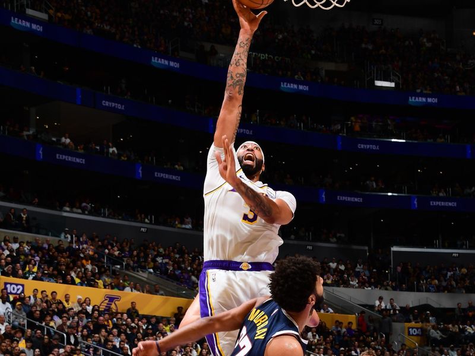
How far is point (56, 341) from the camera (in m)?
16.695
